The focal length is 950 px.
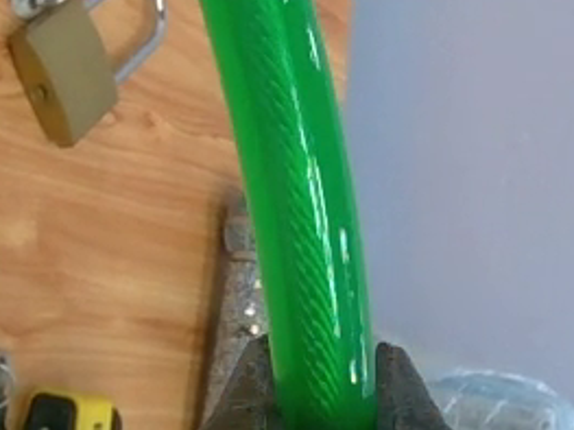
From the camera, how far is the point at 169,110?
54.8 cm

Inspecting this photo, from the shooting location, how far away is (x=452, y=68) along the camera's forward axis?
0.808 m

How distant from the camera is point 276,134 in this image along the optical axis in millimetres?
97

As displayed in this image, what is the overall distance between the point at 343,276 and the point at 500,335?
0.681 metres

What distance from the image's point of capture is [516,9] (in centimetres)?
79.1

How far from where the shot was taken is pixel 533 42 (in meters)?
0.780

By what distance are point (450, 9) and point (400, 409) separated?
0.746 meters

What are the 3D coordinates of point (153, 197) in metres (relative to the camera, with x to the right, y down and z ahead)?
(-0.073, -0.009, 0.534)

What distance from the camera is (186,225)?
0.566 metres

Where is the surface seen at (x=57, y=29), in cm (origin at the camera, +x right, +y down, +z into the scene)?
(-10.4, -8.5, 44.3)

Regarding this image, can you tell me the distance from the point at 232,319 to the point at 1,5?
0.234 m

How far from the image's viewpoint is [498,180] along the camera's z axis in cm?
77.6

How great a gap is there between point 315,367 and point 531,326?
26.61 inches

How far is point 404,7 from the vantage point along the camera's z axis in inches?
32.91

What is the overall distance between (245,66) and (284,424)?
0.131ft

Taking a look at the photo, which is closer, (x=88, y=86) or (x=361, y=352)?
(x=361, y=352)

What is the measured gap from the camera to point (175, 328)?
0.557 meters

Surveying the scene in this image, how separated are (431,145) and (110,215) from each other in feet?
1.246

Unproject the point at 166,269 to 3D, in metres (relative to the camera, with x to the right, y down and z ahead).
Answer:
(-0.068, 0.032, 0.547)
